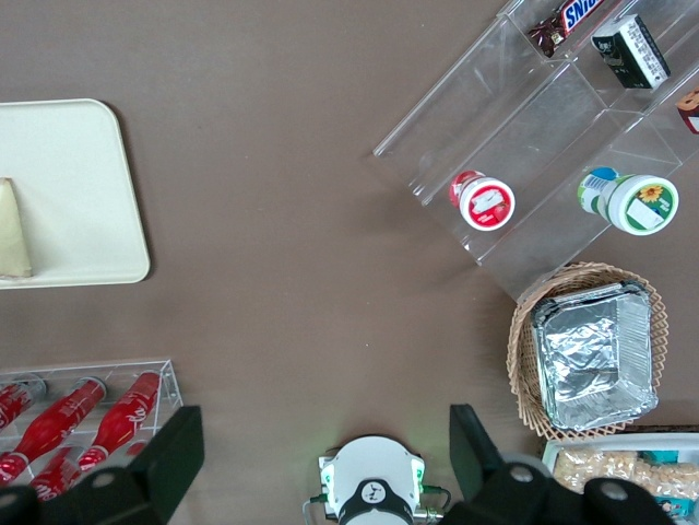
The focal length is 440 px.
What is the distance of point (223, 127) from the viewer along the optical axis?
574mm

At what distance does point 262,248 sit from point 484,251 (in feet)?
1.046

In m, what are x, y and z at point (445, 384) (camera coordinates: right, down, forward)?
(0.147, 0.207, 0.716)

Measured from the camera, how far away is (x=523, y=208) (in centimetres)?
60.2

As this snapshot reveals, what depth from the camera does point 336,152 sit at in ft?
1.925

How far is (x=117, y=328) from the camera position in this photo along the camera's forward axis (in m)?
0.678

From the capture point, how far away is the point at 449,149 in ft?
1.923

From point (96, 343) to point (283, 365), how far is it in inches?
11.61

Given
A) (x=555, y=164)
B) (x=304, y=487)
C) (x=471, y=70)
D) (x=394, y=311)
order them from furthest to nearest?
1. (x=304, y=487)
2. (x=394, y=311)
3. (x=555, y=164)
4. (x=471, y=70)

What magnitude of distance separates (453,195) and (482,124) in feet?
0.544

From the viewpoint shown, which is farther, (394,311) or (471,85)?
(394,311)

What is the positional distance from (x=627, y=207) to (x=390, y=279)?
332 millimetres

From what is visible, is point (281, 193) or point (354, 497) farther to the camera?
point (354, 497)

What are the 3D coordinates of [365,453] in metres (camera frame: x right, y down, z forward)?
(0.015, 0.323, 0.723)

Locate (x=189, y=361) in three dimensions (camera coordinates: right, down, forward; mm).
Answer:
(-267, 164, 697)

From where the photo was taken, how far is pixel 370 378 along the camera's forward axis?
2.331 ft

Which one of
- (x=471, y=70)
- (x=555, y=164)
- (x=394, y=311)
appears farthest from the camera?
(x=394, y=311)

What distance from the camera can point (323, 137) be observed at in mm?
580

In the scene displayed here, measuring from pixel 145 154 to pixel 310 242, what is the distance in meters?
0.249

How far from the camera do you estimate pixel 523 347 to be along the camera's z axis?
2.138 feet

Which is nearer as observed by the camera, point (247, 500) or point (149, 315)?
point (149, 315)

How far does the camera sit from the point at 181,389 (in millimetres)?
718

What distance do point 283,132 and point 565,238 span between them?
15.45 inches
